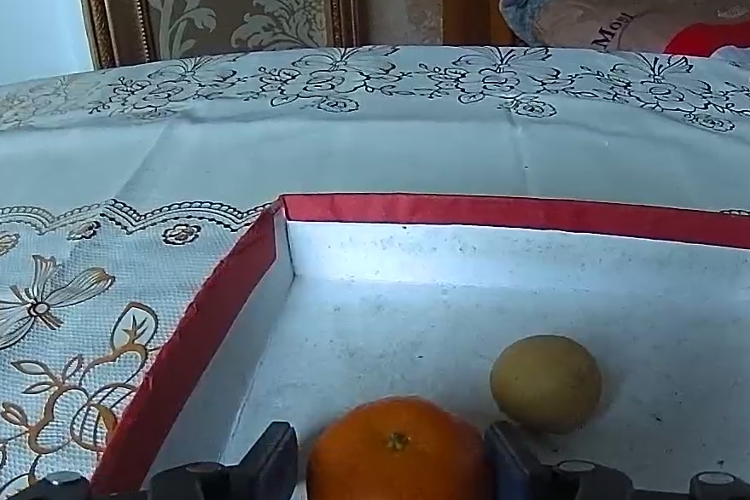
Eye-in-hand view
Could you tell me the width of the small brown-yellow fruit @ (546, 380), in mm? Just the number.
Answer: 32
how far is the small brown-yellow fruit @ (546, 380) from the orange @ (398, 480) in real life
In mm, please. Just the number.
Answer: 59
